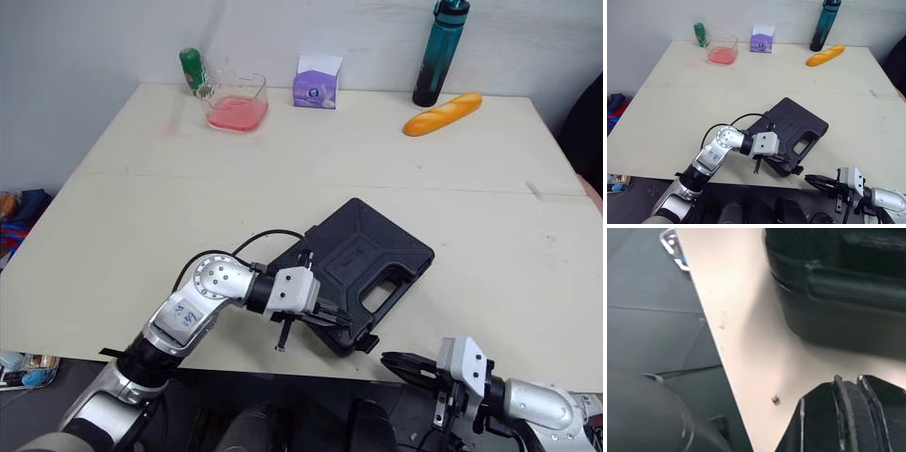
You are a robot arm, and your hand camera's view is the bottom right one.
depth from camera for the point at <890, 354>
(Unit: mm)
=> The point at <890, 354> sits about 156 mm away.
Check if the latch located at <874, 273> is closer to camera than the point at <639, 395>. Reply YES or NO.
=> YES
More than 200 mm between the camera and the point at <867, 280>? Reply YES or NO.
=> NO
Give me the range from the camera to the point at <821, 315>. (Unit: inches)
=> It's roughly 6.0 in from the lens.
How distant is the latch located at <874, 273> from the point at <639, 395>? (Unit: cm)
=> Roughly 29.0 cm in a straight line.
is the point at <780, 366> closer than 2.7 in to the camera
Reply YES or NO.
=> NO
